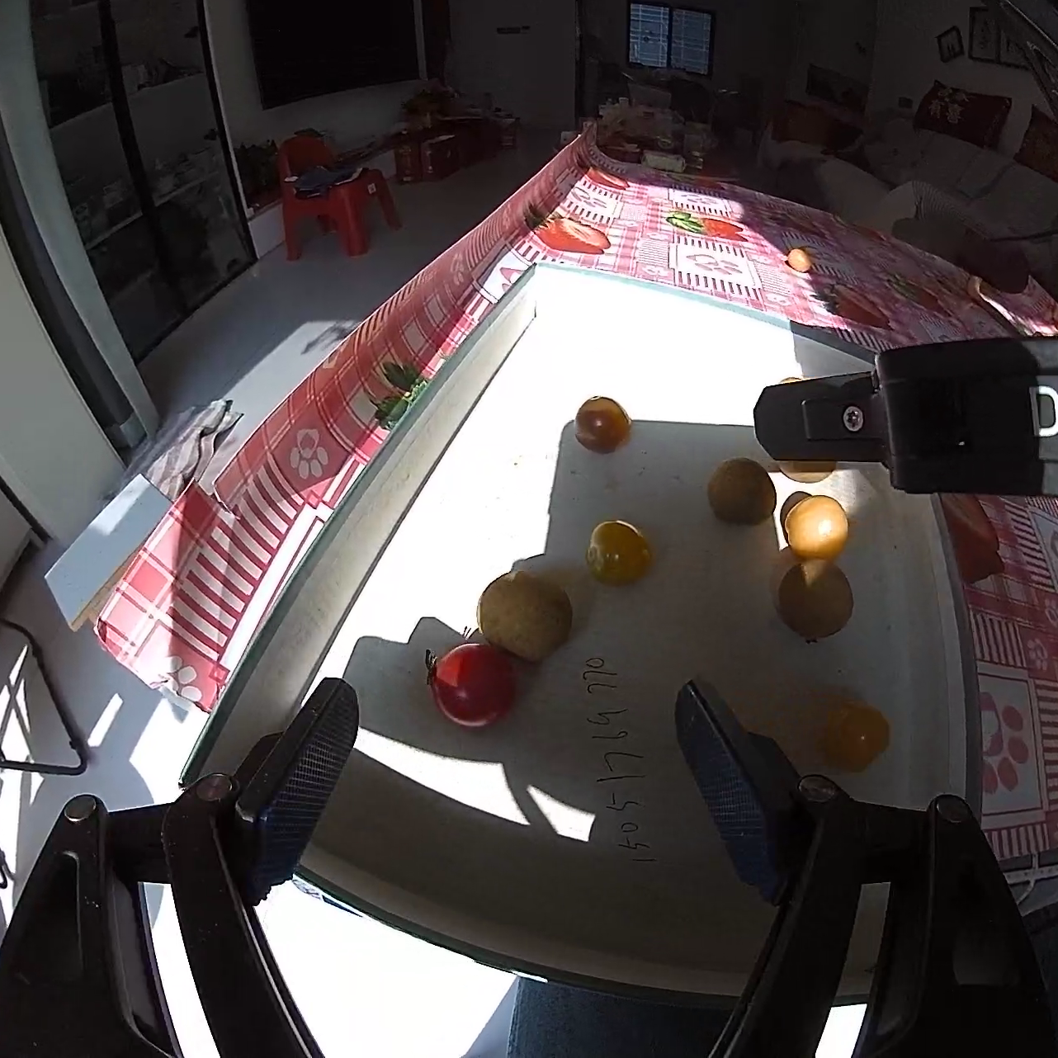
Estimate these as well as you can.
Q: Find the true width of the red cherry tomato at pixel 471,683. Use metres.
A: 0.023
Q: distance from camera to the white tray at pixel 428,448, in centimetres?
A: 19.4
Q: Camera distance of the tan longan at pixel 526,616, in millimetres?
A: 138
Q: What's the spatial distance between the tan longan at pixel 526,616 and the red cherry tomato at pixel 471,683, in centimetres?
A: 2.4
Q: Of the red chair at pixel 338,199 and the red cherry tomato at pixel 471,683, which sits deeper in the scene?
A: red chair
